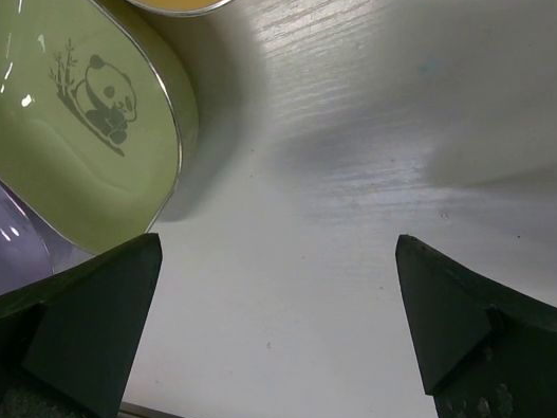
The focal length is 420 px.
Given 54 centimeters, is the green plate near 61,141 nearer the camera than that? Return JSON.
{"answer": true}
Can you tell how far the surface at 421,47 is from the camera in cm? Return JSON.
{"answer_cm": 13.6}
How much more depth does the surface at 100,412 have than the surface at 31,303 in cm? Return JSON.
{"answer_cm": 2.3}
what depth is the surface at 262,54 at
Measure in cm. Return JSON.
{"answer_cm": 16.4}
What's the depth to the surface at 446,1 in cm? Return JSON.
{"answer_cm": 12.6}
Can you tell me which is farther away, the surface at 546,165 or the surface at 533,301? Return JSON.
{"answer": "surface at 546,165"}
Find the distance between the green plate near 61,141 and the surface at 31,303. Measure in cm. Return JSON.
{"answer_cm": 19.2}
